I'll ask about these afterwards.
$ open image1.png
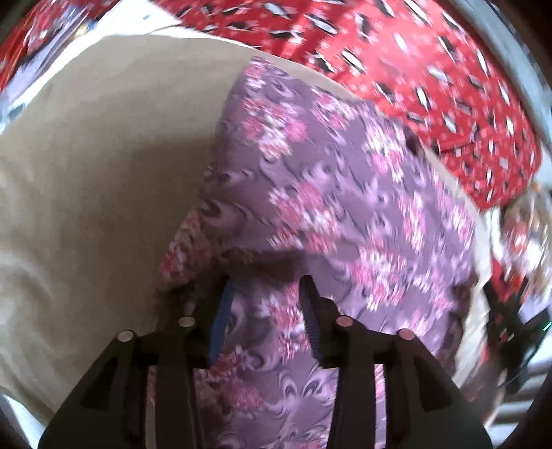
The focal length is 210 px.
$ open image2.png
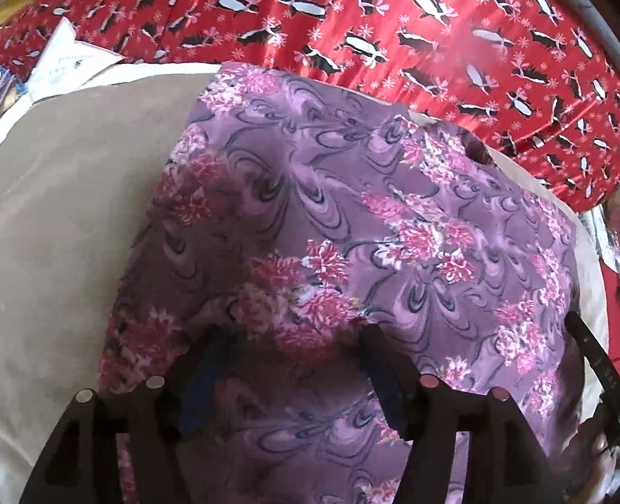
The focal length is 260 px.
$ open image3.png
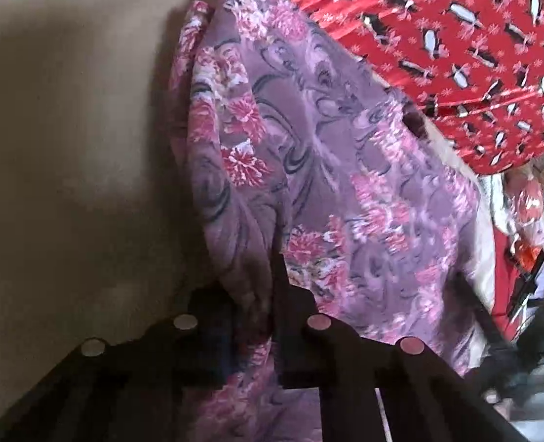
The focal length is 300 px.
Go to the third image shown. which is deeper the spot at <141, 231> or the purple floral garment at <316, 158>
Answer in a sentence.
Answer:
Between the purple floral garment at <316, 158> and the spot at <141, 231>, the one that lies farther from the camera is the purple floral garment at <316, 158>.
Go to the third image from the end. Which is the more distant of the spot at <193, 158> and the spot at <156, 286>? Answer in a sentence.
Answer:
Of the pair the spot at <193, 158> and the spot at <156, 286>, the one farther out is the spot at <193, 158>.
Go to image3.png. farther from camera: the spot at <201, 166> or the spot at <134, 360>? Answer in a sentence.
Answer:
Of the spot at <201, 166> and the spot at <134, 360>, the one farther from the camera is the spot at <201, 166>.
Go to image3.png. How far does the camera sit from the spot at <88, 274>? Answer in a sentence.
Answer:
The distance from the camera to the spot at <88, 274> is 11.2 centimetres.
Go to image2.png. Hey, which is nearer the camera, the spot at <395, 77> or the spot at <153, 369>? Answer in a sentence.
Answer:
The spot at <395, 77> and the spot at <153, 369> differ in depth, and the closer of them is the spot at <153, 369>.
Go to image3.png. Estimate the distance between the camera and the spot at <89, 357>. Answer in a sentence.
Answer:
The spot at <89, 357> has a depth from the camera of 6.3 centimetres.
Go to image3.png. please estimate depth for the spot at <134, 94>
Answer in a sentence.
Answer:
In camera coordinates, the spot at <134, 94> has a depth of 13.0 centimetres.
